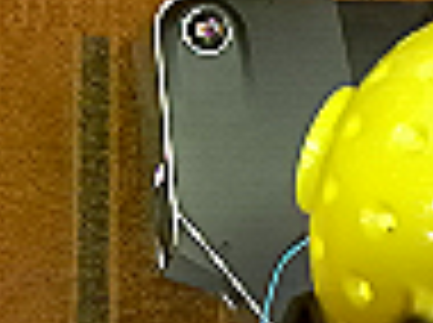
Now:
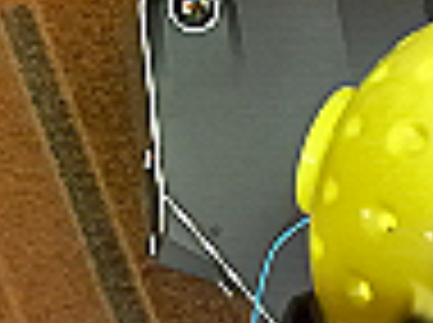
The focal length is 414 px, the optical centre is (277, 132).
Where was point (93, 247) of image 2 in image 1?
[84, 279]
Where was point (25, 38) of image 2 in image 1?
[94, 66]
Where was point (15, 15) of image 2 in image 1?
[94, 44]
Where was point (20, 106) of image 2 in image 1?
[67, 125]
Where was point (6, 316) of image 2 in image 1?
out of view
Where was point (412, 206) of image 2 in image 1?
moved
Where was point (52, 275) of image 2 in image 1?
[34, 294]
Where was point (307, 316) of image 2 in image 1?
on the gripper
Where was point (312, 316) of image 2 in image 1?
on the gripper
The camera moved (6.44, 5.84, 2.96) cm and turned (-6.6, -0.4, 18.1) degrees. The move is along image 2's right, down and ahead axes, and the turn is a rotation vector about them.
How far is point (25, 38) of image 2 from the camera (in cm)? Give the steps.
In image 1: (94, 66)
Lens distortion: small
Without the rotation = (94, 66) rotated by (6.6, 0.4, -18.1) degrees = (75, 78)
Shift in x = 75 - 25 = 50 px
Pixels from centre = 75 - 277 = -202 px
Depth = (focal length * move right - pixels from centre * move ahead) / shift = (414 * 6.44 - (-202) * 2.96) / 50 = (2666.16 - (-597.92)) / 50 = 3264.08 / 50 = 65.3 cm
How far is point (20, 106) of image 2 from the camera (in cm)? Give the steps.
In image 1: (67, 125)
Lens distortion: small
Without the rotation = (67, 125) rotated by (6.6, 0.4, -18.1) degrees = (71, 143)
Shift in x = 71 - 20 = 51 px
Pixels from centre = 71 - 277 = -206 px
Depth = (focal length * move right - pixels from centre * move ahead) / shift = (414 * 6.44 - (-206) * 2.96) / 51 = (2666.16 - (-609.76)) / 51 = 3275.92 / 51 = 64.2 cm
